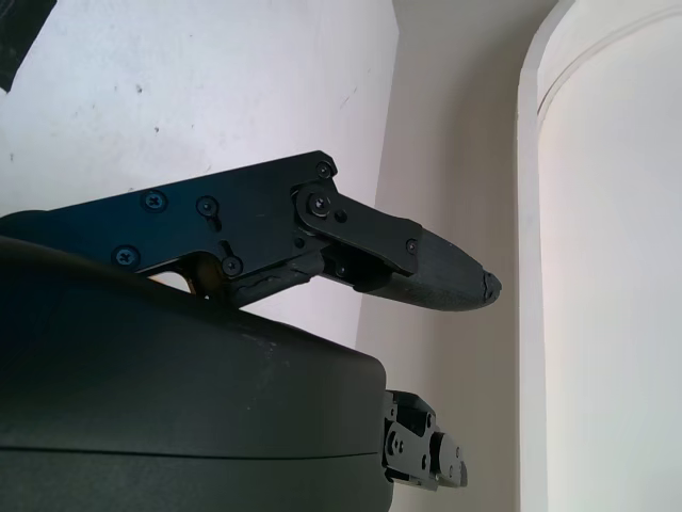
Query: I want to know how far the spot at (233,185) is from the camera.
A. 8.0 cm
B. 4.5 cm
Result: A. 8.0 cm
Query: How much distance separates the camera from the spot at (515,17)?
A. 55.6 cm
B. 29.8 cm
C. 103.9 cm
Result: C. 103.9 cm
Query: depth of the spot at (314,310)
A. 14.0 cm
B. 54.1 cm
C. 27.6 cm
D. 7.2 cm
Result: B. 54.1 cm
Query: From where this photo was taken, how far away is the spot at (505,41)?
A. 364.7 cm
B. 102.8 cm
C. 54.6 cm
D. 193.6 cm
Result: B. 102.8 cm
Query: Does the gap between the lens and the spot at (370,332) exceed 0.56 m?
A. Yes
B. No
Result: A. Yes
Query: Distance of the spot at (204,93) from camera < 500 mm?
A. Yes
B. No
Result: A. Yes
